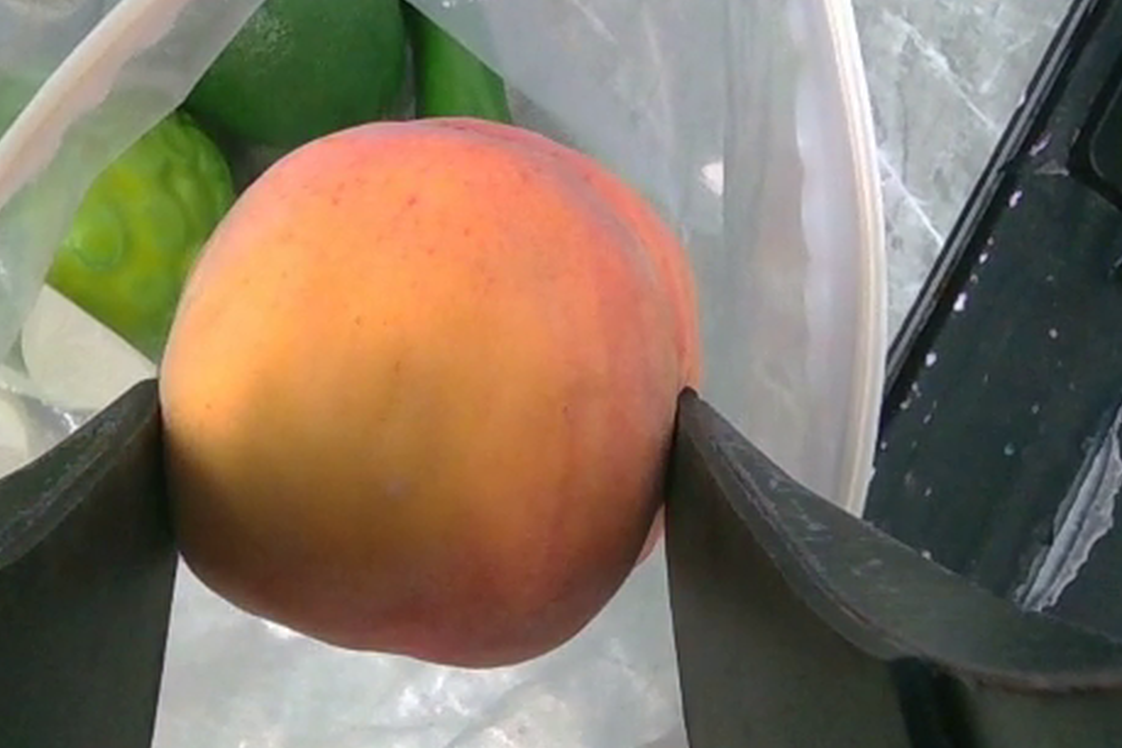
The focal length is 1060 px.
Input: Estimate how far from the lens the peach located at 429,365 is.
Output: About 113 mm.
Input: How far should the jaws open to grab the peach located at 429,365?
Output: About 61 mm.
